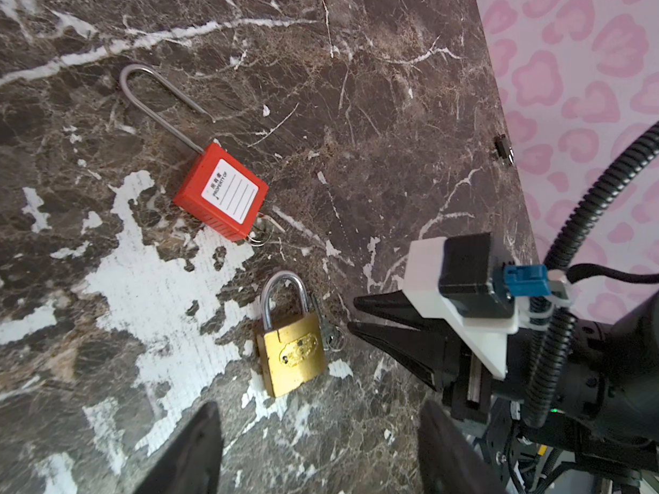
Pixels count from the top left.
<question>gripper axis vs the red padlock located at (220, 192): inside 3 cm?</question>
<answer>No.</answer>
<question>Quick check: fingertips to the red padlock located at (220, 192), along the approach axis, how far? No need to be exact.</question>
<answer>I'd say 5 in.</answer>
